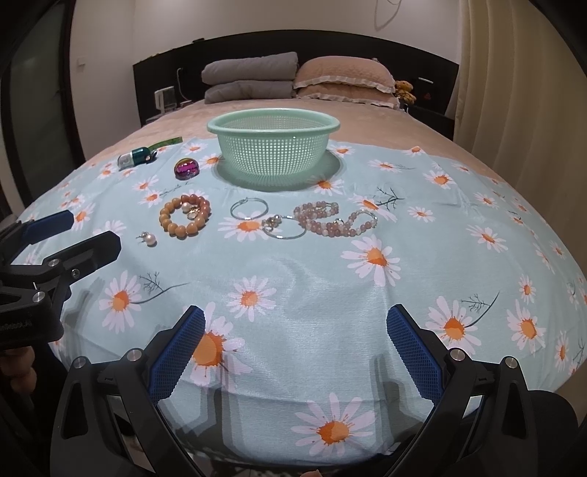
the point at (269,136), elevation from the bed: 6.2 cm
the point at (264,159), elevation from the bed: 2.4 cm
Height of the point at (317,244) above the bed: 0.0 cm
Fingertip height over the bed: 3.2 cm
